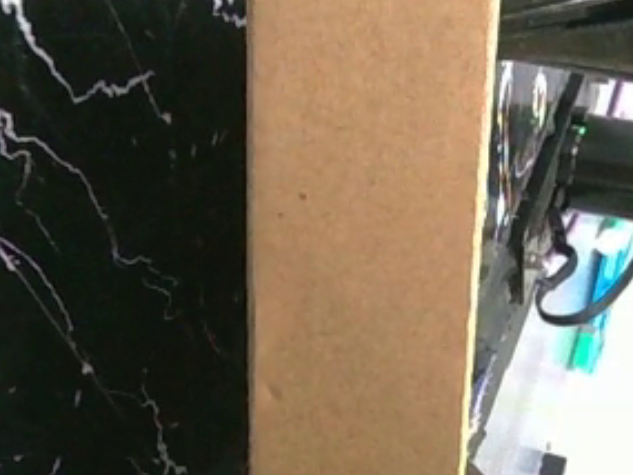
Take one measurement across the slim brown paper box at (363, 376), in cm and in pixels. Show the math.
Real size ≈ 2.8 cm
Opposite edges: (252, 376), (467, 376)
Apparent size = 467 - 252 = 215 px
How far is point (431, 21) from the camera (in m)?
0.10
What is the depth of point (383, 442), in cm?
11.4
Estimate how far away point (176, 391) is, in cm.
18.4
